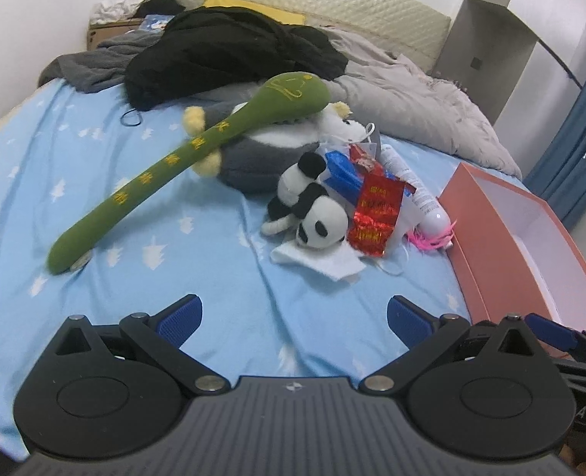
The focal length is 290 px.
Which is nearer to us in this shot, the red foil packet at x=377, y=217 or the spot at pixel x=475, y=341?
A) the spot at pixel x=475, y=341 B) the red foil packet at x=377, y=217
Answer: A
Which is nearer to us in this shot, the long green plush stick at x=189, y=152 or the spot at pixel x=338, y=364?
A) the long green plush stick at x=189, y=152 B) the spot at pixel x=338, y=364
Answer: B
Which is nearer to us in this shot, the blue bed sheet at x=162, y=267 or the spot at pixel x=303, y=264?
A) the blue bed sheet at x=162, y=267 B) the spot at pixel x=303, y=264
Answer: A
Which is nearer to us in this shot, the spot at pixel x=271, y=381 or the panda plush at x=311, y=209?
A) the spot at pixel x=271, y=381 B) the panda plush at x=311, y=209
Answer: A
